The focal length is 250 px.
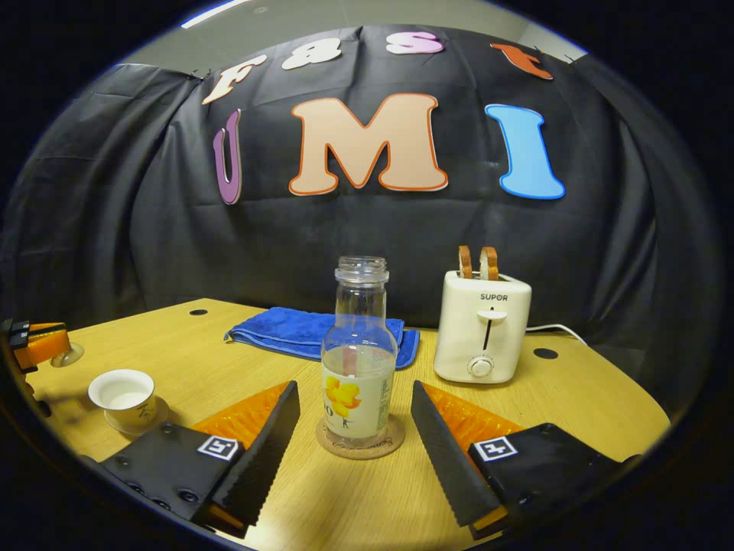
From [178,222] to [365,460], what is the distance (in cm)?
87.1

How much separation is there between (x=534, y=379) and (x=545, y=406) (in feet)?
0.256

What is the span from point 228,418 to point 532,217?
0.562 metres

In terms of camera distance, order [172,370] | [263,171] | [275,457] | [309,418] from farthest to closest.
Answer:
[263,171]
[172,370]
[309,418]
[275,457]

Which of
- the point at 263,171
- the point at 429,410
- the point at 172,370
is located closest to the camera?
the point at 429,410

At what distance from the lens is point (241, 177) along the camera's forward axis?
1.793 feet

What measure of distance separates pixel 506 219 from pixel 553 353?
0.318 meters

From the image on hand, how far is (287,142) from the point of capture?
499 millimetres

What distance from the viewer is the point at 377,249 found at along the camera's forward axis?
0.504 meters

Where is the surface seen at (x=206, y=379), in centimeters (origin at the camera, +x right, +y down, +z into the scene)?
(-22.3, 16.2, 25.2)

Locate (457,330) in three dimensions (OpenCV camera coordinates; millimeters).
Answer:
(113, 78, 281)

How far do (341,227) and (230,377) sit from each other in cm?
39.3

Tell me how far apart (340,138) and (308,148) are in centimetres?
8.2

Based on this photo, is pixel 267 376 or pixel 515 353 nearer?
pixel 515 353

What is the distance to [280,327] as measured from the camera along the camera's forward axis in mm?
437

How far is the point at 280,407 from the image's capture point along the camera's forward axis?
0.330ft

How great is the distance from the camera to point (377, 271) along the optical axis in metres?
0.153

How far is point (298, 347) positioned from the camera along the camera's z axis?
0.373 metres

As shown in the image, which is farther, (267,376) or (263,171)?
(263,171)

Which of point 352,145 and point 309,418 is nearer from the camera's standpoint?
point 309,418

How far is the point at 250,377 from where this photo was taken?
0.281 m

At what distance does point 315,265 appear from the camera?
552 millimetres

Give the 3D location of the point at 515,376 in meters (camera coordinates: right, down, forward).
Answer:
(0.228, 0.171, 0.288)
